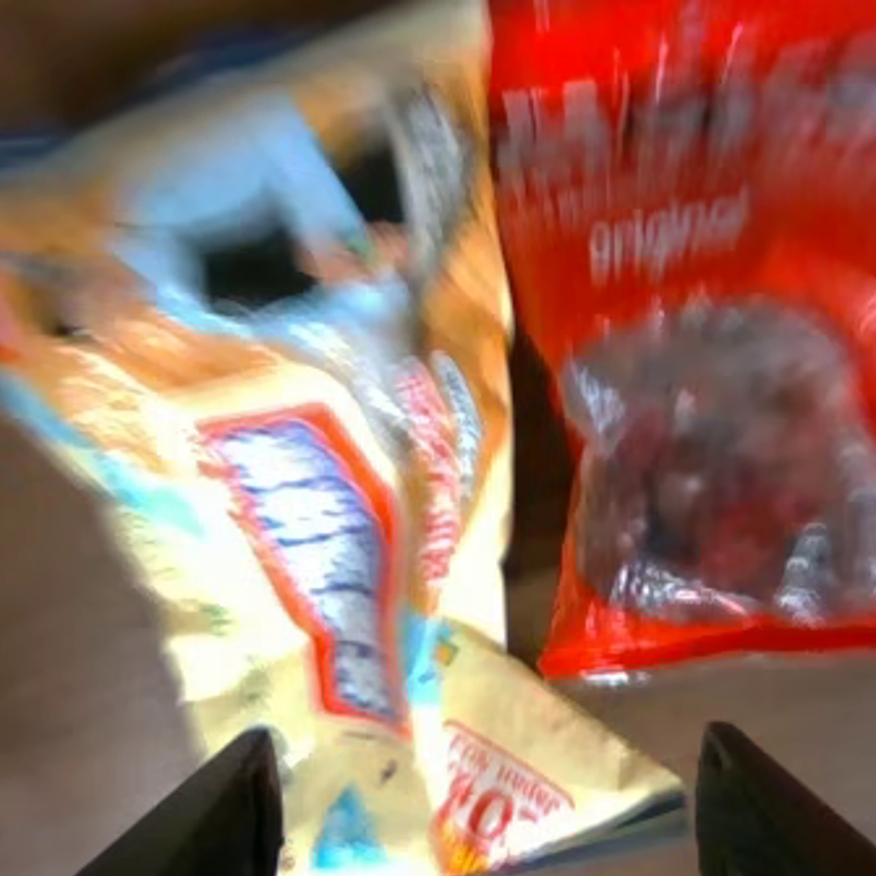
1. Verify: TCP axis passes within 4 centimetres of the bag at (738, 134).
No.
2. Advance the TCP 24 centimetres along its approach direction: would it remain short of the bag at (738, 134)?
No.
